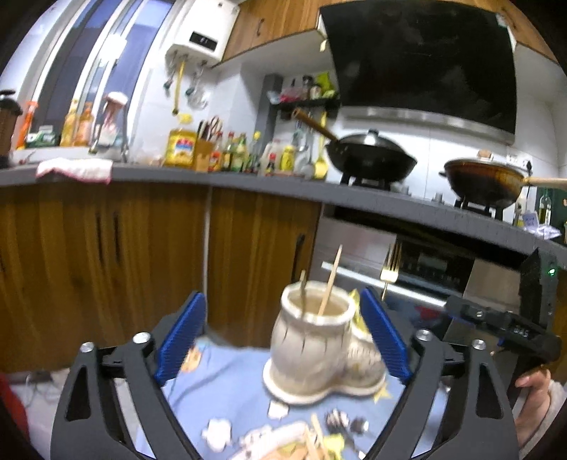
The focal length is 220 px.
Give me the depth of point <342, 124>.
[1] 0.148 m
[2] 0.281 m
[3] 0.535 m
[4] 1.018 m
4

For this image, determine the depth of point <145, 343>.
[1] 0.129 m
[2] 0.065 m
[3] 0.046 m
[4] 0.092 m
2

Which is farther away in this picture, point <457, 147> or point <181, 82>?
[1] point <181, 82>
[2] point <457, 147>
1

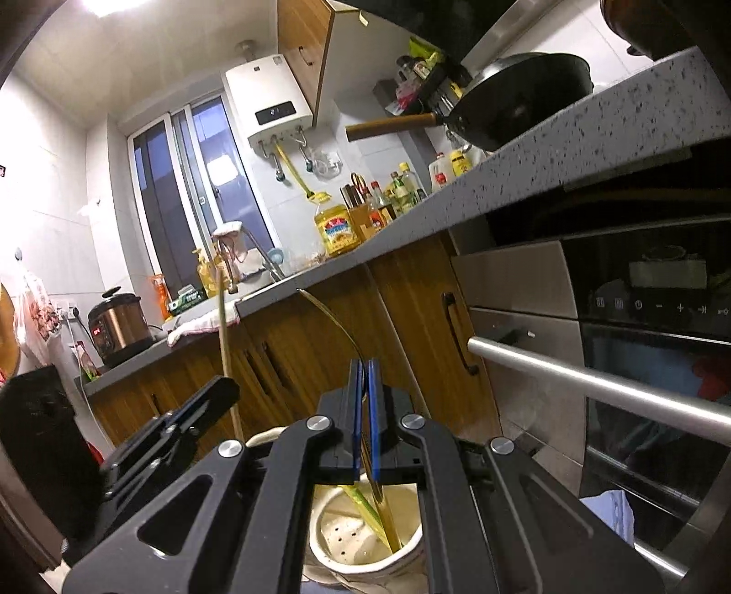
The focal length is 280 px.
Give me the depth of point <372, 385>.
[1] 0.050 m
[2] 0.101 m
2

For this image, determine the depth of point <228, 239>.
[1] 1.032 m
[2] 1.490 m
1

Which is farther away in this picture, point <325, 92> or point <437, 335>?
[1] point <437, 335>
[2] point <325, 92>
2

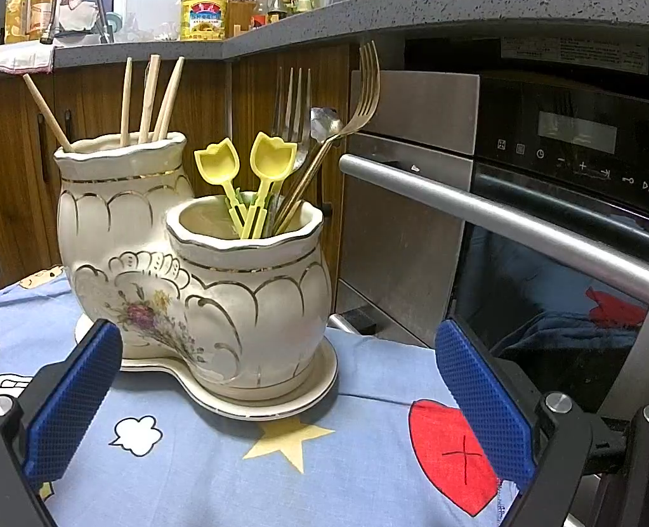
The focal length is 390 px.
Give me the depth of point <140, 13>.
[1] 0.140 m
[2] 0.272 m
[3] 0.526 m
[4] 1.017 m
4

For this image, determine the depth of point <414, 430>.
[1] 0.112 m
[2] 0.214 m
2

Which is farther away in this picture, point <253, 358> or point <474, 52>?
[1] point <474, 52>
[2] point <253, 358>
1

